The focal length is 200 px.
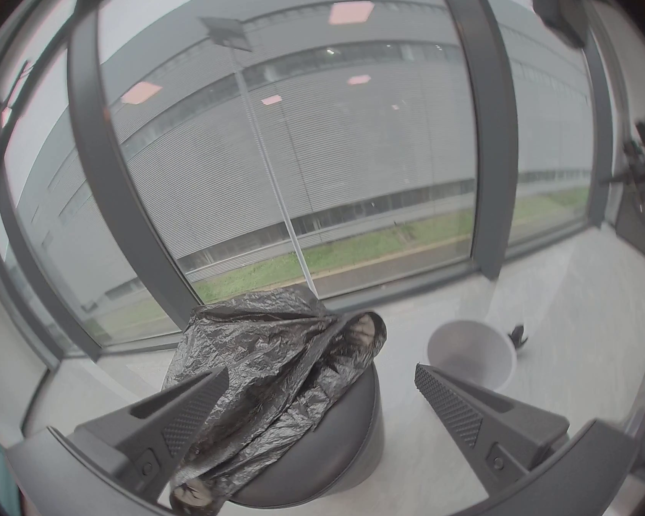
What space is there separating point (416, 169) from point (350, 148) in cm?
26.1

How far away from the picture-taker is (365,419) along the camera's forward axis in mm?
171

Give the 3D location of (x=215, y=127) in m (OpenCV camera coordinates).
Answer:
(-0.331, -0.413, 0.508)

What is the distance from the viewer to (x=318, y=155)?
23.80 inches

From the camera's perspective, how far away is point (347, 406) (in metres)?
0.182

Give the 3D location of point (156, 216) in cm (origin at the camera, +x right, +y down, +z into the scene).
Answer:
(-61.2, -16.1, 59.3)

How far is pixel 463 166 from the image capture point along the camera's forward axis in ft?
2.173

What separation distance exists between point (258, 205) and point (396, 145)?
51.9 centimetres

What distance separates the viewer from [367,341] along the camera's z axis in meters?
0.241

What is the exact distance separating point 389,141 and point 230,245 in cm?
67.6

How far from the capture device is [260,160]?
58.4cm

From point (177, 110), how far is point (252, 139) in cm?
28.5

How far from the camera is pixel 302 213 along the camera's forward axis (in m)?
0.690

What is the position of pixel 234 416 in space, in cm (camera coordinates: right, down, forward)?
(-10.1, 17.9, 17.3)

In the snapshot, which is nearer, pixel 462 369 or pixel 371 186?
pixel 462 369

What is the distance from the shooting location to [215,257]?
2.353 ft

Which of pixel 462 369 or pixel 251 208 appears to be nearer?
pixel 462 369

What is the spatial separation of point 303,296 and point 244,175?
503 millimetres

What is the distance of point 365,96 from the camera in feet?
1.727

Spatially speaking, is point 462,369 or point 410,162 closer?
point 462,369

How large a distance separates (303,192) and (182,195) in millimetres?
425
